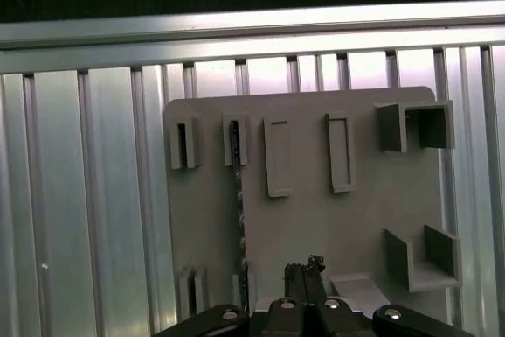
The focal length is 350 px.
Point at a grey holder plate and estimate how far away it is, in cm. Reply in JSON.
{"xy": [327, 193], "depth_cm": 26.3}
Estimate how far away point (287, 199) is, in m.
0.262
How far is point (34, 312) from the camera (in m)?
0.254
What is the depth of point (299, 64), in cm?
26.9
